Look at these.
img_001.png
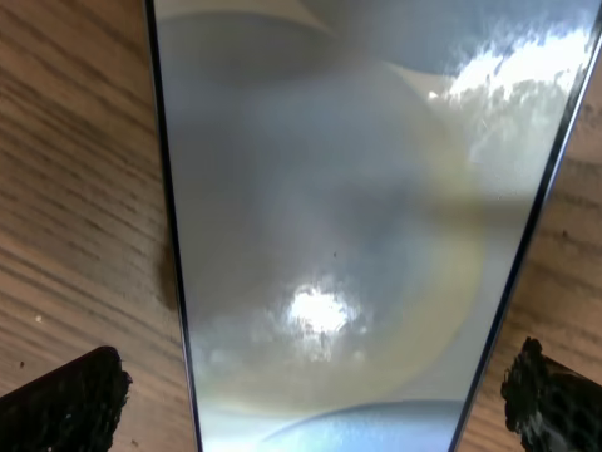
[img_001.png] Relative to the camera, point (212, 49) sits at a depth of 76 mm.
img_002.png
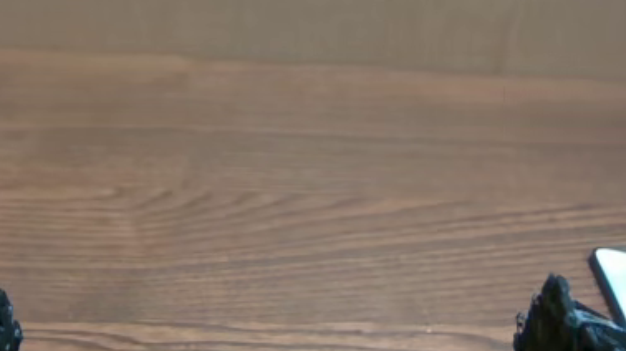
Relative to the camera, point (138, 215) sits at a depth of 370 mm.
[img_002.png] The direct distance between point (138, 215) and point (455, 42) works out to 427 mm.
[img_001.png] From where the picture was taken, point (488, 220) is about 84 mm away.
